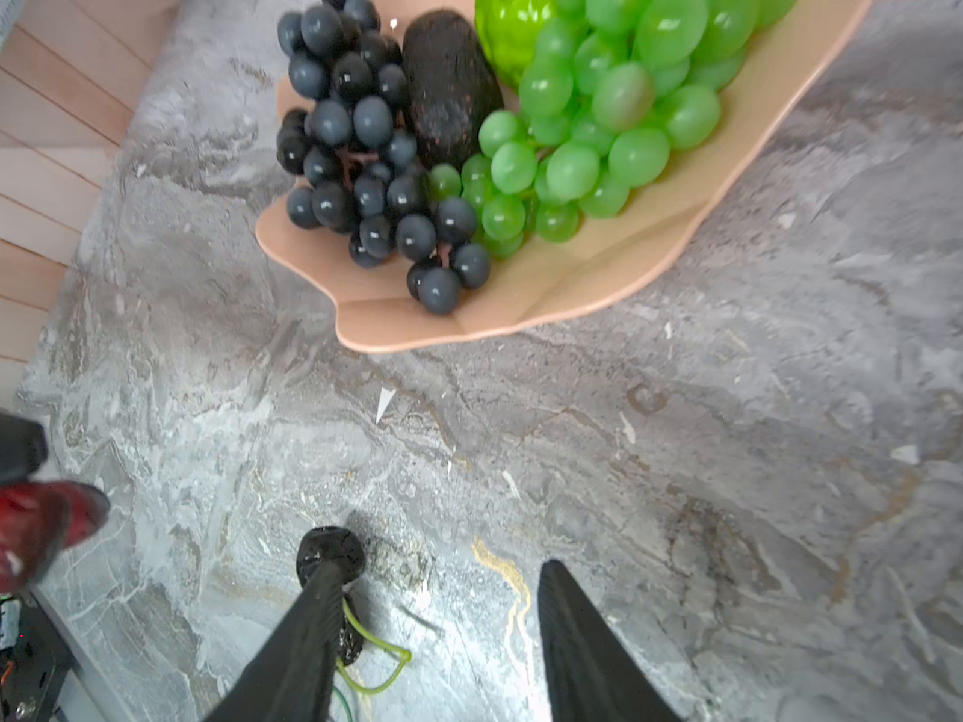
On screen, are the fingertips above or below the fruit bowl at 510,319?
In the picture, the fingertips are below the fruit bowl at 510,319.
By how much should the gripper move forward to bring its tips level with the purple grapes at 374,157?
The purple grapes at 374,157 lie ahead of the gripper tips, along the gripper axis, by 15.8cm.
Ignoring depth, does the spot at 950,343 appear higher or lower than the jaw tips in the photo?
The spot at 950,343 is higher in the photo.
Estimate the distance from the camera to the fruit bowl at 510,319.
Relative to the camera, the fruit bowl at 510,319 sits at a depth of 14.9cm.
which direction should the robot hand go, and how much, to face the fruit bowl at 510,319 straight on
The planar move that aligns the end effector with the fruit bowl at 510,319 is 2.9cm right and 3.1cm up.
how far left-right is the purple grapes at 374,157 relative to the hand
To be in line with the purple grapes at 374,157, the fingertips should slide 2.8cm left.
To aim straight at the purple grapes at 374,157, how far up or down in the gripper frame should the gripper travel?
The gripper's vertical error to the purple grapes at 374,157, expressed in its own frame, is 7.9cm up.
